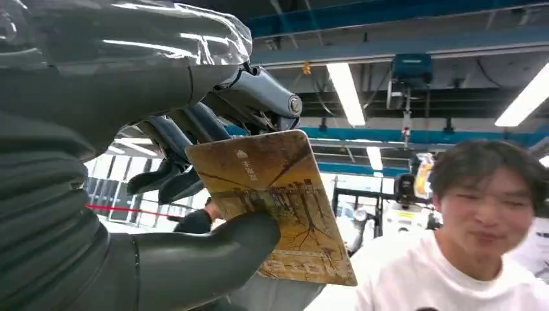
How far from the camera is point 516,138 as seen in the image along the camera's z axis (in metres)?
3.227

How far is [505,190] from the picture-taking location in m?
0.435
